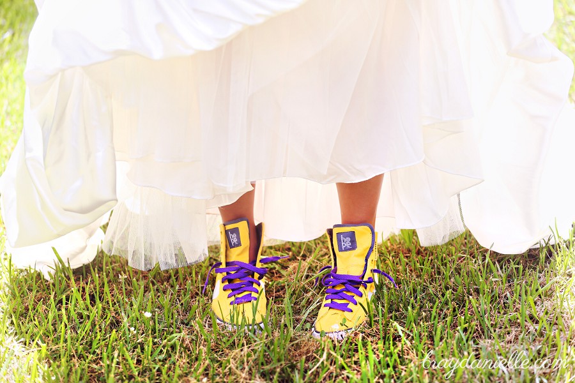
**How far back from the lens is the shoelace bow @ column 242, row 277?**
Around 1.70 metres

**distance the yellow sneaker @ column 348, row 279 and the spot at pixel column 437, row 41**
Around 0.48 metres

**Find the distance between the shoelace bow @ column 242, row 277 and the shoe tongue @ column 352, row 247.**
Around 0.23 metres

